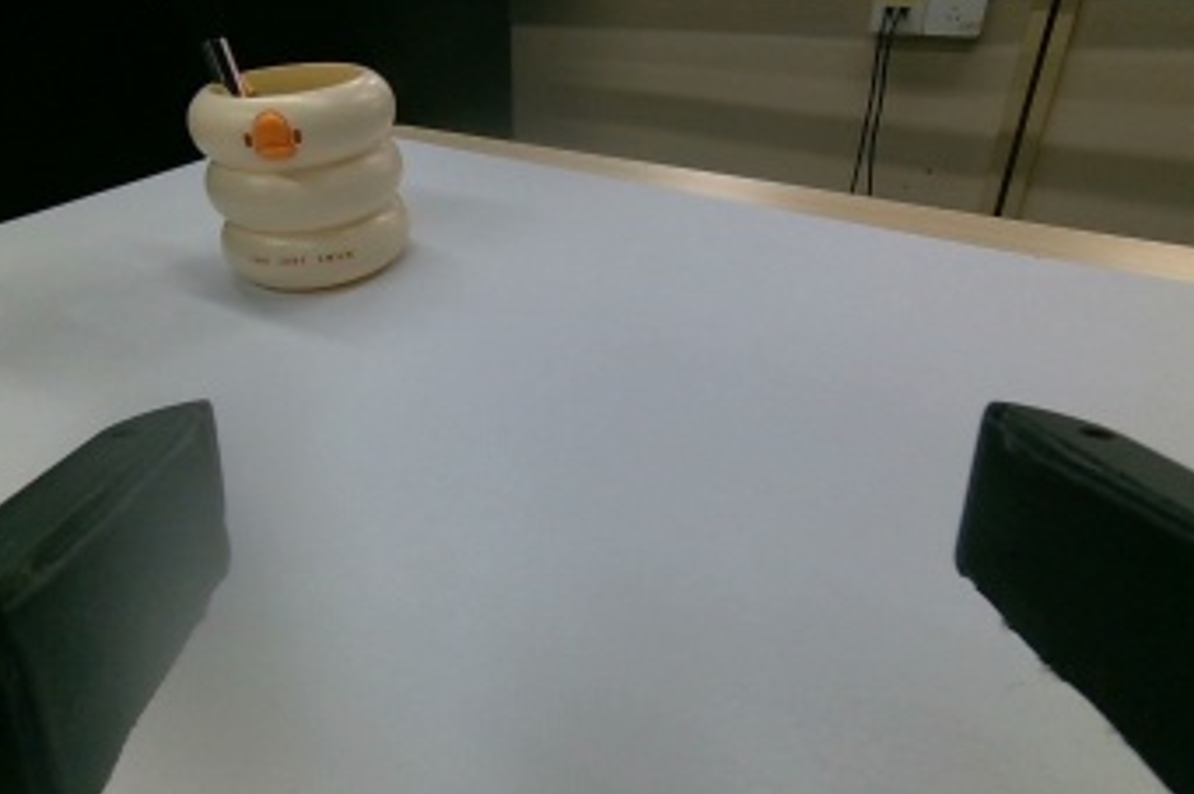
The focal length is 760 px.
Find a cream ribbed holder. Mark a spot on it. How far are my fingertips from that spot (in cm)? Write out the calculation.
Where the fingertips would meet: pixel (580, 434), depth ≈ 11.2 cm
Cream ribbed holder: pixel (295, 145), depth ≈ 34.7 cm
Forward = object depth − fingertip depth = 34.7 − 11.2 = 23.5 cm
Right of the fingertips ≈ -11.1 cm
Down from the fingertips ≈ -11.5 cm
Total distance = √(forward² + right² + down²) = √(23.5² + (-11.1)² + (-11.5)²) = 28.4 cm
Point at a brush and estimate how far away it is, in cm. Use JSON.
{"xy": [204, 5], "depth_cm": 36.0}
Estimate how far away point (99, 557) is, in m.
0.07
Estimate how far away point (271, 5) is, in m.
0.97
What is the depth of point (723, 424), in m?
0.27
